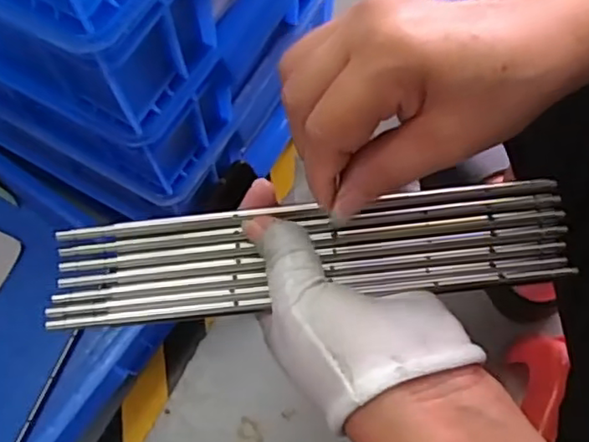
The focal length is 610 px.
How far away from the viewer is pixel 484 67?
0.759ft

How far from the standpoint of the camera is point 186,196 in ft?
1.673

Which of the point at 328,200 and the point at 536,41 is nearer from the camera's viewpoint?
the point at 536,41

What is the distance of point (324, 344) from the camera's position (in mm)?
246

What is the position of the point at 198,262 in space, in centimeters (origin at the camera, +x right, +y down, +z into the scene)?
(-4.8, 2.1, 30.3)

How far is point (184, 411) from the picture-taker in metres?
0.649

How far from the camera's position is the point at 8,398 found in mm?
662

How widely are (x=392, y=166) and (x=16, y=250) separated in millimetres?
574

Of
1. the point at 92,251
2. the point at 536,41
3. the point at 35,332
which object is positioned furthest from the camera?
the point at 35,332

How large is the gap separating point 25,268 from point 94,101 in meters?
0.366

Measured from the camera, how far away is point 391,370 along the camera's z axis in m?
0.237

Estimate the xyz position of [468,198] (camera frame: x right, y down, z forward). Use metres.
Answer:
(0.089, -0.011, 0.317)

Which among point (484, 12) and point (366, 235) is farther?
point (366, 235)

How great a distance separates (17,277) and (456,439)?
0.597m

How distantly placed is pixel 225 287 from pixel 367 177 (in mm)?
89

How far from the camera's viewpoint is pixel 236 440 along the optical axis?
0.637 m

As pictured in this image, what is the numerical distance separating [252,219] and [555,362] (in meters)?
0.363

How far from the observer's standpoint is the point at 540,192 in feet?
1.051

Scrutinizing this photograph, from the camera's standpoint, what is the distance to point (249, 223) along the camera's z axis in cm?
29.7

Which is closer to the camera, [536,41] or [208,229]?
[536,41]

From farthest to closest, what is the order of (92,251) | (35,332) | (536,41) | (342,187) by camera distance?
(35,332) > (92,251) > (342,187) > (536,41)

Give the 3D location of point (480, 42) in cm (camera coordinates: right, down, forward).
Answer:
(7.0, -6.7, 23.3)

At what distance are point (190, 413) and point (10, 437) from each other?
0.197m
